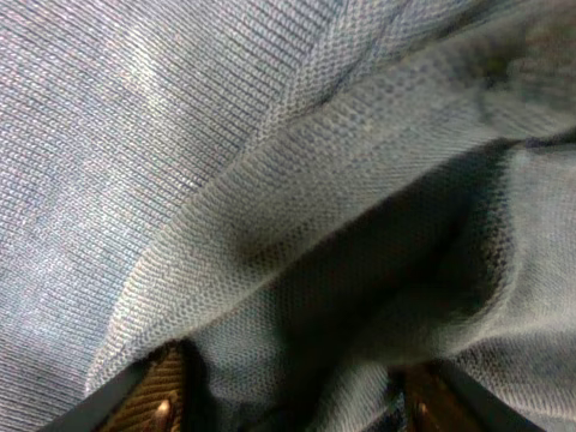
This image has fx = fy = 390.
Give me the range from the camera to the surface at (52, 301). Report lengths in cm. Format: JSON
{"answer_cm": 9.1}
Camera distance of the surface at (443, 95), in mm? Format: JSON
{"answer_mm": 74}
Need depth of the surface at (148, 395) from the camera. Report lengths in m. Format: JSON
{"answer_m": 0.073}
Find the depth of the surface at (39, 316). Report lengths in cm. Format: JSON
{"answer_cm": 9.2}
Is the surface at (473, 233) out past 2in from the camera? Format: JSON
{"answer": true}
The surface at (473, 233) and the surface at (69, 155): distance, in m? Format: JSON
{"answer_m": 0.085}
